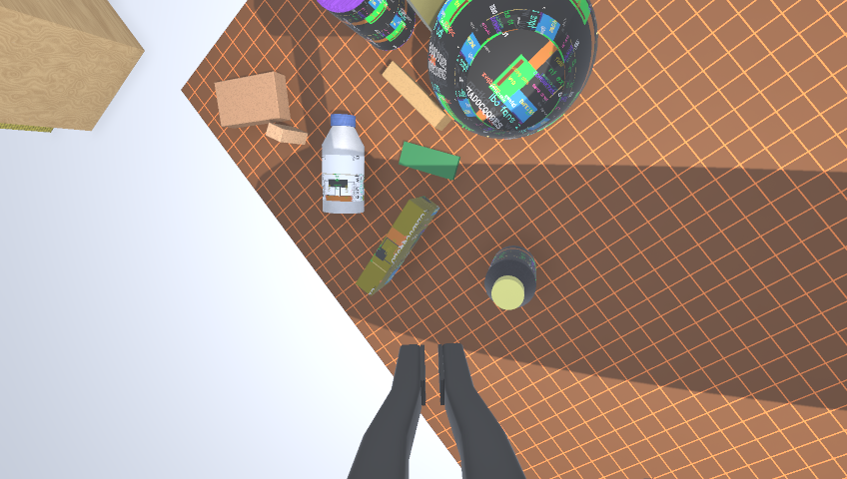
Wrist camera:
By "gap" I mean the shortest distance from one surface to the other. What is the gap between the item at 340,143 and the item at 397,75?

2 inches.

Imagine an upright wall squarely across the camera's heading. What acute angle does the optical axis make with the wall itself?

20 degrees.

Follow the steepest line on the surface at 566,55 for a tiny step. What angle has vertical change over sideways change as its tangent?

76 degrees.

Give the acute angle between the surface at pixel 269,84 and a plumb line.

88 degrees.

